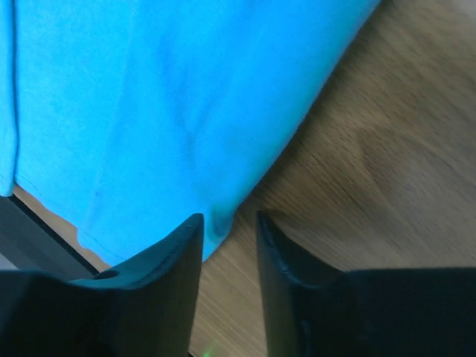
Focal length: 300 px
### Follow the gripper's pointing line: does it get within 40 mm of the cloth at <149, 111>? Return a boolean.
False

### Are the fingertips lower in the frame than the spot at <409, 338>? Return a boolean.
False.

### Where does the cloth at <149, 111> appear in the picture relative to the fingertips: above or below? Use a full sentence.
In the picture, the cloth at <149, 111> is above the fingertips.

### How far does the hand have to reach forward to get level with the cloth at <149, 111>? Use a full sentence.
The remaining forward travel before the fingers are even with the cloth at <149, 111> is 39 mm.

